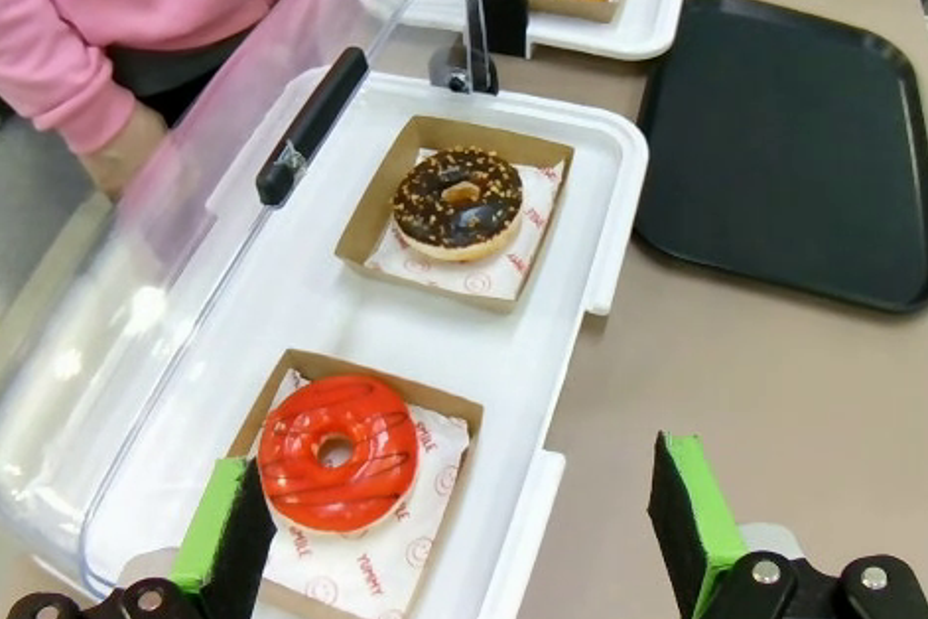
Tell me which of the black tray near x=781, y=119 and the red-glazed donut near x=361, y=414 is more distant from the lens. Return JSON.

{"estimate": "black tray"}

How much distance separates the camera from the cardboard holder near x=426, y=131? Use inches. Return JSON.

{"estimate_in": 21.3}

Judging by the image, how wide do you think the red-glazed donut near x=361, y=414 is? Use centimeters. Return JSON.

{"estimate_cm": 9.1}

